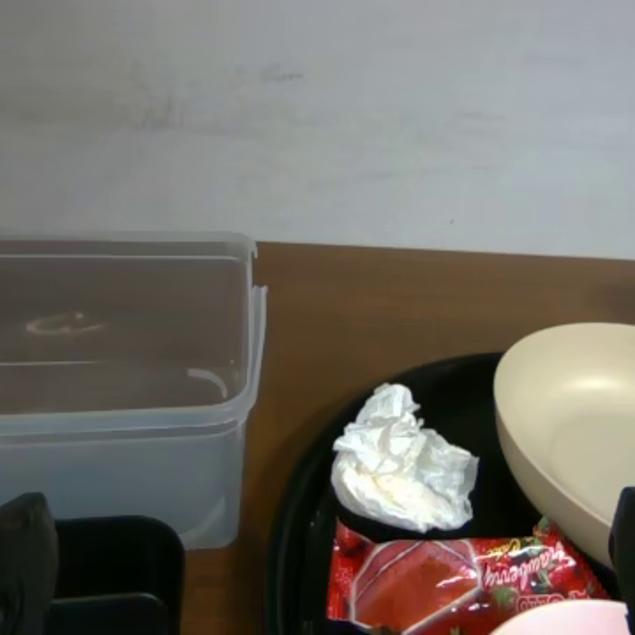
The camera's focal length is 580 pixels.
Suppose the picture is rotated 270 degrees clockwise. Is the shallow black tray at column 119, row 588 then in the bottom or top half?
=> bottom
To put the round black tray at column 452, row 385 dead centre, is aiming the camera a bit more to the left the correct fix?
=> no
Trimming one side off the image so that the part of the round black tray at column 452, row 385 is cut out, which side goes, the left or right?
=> right
